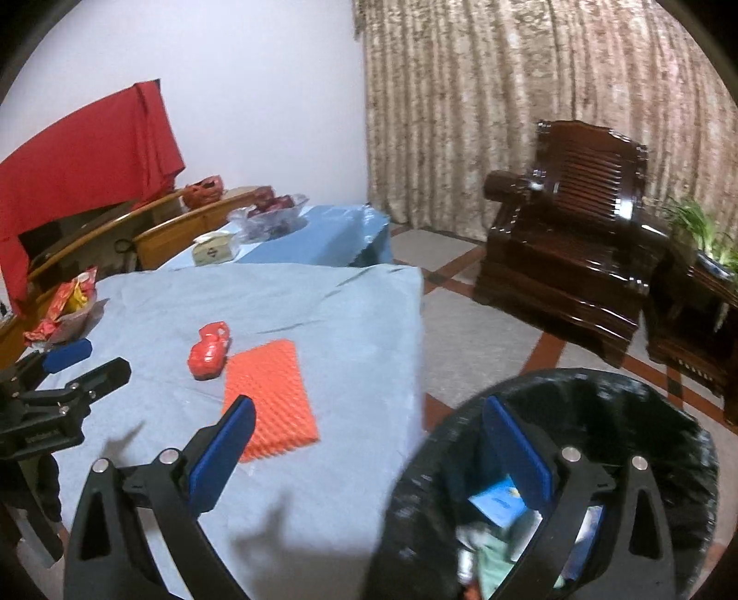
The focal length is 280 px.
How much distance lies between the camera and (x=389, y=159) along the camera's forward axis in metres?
2.20

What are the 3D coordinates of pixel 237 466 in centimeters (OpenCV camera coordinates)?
(-12.6, 14.4, 22.2)

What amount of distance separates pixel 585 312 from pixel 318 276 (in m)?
1.03

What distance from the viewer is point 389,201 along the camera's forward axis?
7.876 feet

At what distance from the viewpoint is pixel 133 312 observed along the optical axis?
498 millimetres

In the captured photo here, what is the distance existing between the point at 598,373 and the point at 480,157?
6.394 feet

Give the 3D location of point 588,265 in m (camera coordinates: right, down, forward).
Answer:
(0.848, -0.193, 0.848)

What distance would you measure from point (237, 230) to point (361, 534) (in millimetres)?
847

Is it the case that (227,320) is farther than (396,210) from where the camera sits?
No

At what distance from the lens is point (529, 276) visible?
3.463ft

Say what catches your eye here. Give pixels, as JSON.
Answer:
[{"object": "black-lined trash bin", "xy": [655, 416]}]

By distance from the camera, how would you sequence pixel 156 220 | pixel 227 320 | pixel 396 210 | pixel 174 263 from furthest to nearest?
pixel 396 210 > pixel 156 220 > pixel 174 263 > pixel 227 320

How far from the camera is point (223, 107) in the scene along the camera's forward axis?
4.177ft

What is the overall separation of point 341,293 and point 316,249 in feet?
0.84

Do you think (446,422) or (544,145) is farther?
(544,145)

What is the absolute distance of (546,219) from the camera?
131.2 cm

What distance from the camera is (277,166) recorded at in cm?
176.8

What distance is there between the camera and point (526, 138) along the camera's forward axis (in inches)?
52.85
